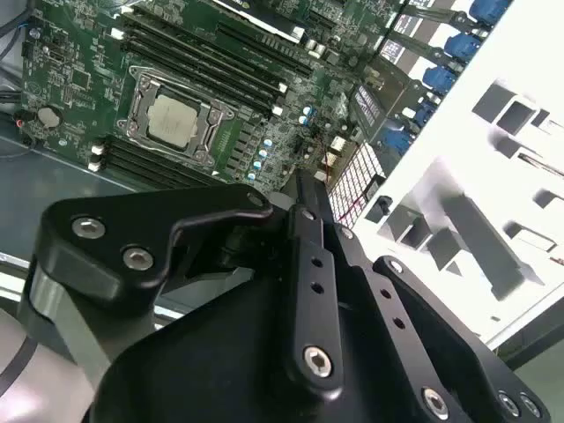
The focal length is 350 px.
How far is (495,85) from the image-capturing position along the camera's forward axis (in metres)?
0.319

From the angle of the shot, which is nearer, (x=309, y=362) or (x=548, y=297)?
(x=309, y=362)

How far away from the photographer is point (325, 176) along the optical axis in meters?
0.340

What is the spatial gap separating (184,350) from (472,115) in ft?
1.203

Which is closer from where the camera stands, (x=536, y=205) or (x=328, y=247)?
(x=328, y=247)

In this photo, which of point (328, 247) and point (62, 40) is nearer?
point (328, 247)

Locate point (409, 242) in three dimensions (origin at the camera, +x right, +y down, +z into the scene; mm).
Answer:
(143, 38, 388)

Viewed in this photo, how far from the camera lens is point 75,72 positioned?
0.321 m

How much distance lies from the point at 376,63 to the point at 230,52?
5.00 inches

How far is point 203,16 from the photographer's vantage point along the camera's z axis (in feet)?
0.963

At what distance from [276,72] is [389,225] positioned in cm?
21.6

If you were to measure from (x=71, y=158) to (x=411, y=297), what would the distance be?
1.240 feet

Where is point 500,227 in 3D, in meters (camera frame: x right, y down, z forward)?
(0.259, 0.022, 0.408)

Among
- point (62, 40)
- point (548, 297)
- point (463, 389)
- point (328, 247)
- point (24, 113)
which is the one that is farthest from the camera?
point (548, 297)

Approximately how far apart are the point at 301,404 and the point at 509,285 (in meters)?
0.288

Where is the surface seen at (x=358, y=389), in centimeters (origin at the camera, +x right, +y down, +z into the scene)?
(1.6, 3.7, 7.1)

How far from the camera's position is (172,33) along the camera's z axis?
0.299 m

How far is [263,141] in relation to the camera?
0.349 metres

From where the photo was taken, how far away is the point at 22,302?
0.082 metres

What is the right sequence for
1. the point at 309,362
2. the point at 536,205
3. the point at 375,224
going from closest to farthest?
the point at 309,362, the point at 375,224, the point at 536,205

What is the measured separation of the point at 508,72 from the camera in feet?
1.065

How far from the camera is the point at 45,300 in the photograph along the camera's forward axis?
2.98 inches

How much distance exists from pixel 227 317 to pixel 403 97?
191mm
